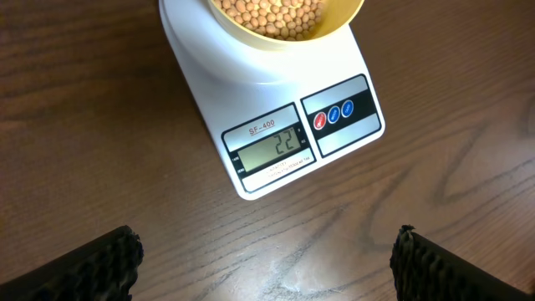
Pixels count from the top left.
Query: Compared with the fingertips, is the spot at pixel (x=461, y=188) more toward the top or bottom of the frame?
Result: The spot at pixel (x=461, y=188) is nearer the top of the frame than the fingertips.
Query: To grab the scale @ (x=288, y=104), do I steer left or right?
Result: Right, judging by the image.
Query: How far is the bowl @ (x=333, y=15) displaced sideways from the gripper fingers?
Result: It comes to 4.5 centimetres to the right.
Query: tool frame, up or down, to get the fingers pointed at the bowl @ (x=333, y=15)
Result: Move the gripper up.
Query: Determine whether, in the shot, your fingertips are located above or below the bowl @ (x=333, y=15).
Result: The fingertips appear below the bowl @ (x=333, y=15) in the shot.
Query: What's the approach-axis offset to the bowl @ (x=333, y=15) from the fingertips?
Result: 14.6 centimetres in the pointing direction.
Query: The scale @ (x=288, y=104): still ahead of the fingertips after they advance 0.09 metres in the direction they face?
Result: Yes.
